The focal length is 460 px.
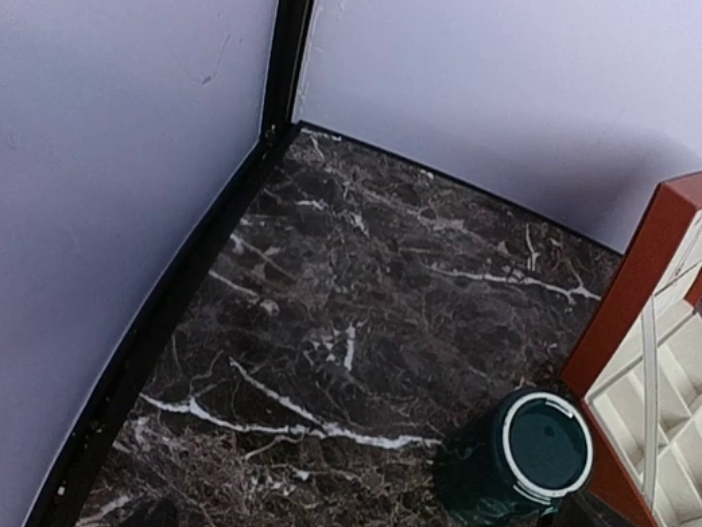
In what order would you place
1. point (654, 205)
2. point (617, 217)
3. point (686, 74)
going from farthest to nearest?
point (617, 217), point (686, 74), point (654, 205)

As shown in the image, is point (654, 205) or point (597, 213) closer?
point (654, 205)

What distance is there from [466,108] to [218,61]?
0.264 meters

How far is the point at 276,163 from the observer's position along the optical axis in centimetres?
47.0

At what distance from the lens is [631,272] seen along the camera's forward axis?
0.249 meters

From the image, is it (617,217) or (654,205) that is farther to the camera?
(617,217)

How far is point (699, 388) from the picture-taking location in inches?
15.75

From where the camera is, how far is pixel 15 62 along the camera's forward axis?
6.12 inches

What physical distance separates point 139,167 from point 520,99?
1.228ft

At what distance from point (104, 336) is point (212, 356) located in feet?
0.300

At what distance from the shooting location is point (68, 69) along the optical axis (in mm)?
192

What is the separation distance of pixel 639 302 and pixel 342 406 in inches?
8.57

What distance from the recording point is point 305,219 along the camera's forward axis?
1.418ft

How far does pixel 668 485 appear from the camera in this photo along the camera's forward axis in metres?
0.318

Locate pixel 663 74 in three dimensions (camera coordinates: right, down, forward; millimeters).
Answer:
(316, -196, 370)

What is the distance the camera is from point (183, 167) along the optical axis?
1.215 feet

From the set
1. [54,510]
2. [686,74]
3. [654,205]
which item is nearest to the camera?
[654,205]

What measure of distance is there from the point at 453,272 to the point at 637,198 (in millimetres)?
265

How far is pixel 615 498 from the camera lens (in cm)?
28.4

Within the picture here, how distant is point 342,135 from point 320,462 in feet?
1.206

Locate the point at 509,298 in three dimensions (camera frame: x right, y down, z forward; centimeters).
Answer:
(15.4, 3.3, 42.9)

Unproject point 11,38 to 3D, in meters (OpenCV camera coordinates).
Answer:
(-0.146, -0.098, 0.146)

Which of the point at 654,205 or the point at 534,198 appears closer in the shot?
the point at 654,205
